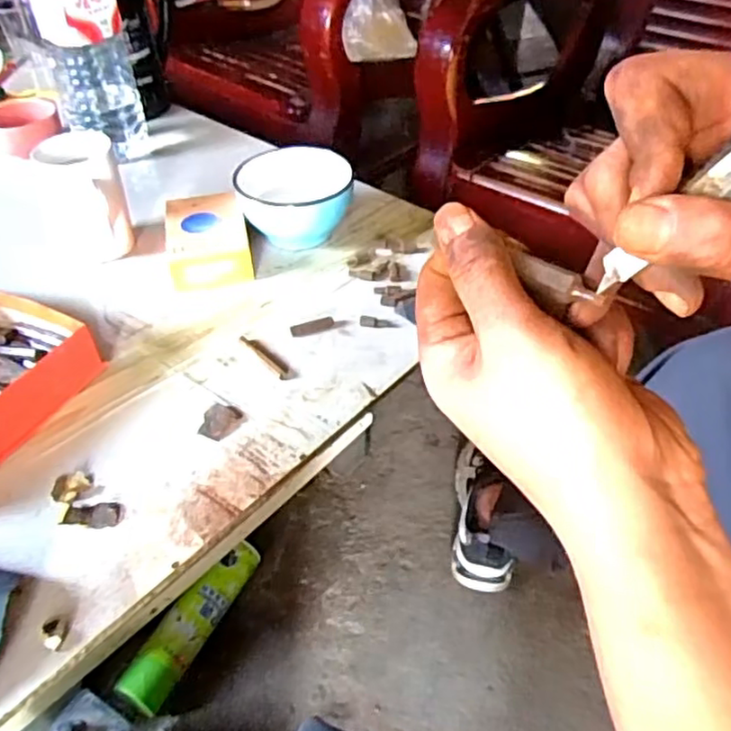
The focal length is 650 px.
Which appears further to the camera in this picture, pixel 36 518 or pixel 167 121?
pixel 167 121

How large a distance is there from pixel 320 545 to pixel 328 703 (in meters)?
0.226

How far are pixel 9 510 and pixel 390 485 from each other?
0.653 metres

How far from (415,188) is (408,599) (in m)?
1.019

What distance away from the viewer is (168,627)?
2.727ft

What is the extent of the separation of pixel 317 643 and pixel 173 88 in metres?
1.163

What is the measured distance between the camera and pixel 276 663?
0.865 m

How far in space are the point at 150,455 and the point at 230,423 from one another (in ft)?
0.236

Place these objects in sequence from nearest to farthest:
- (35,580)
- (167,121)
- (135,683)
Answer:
(35,580)
(135,683)
(167,121)

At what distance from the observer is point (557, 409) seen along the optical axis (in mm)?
193

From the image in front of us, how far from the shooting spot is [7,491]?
20.60 inches

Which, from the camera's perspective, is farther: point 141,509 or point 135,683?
point 135,683

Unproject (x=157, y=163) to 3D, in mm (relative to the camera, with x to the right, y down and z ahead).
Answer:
(-304, -296, 949)

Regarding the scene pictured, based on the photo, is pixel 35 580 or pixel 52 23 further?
pixel 52 23

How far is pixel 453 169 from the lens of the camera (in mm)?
1241

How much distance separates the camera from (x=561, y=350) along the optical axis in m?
0.196

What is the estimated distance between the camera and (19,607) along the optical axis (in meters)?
0.453

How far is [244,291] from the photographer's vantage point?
70.8 cm

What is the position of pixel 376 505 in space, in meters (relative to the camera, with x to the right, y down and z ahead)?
(0.018, 0.226, 1.046)

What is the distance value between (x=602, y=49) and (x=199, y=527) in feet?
4.809

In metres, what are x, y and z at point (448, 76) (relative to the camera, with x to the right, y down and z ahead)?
(0.150, -0.521, 1.167)

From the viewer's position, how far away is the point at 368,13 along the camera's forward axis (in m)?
1.556

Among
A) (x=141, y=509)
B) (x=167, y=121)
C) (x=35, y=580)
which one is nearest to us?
(x=35, y=580)
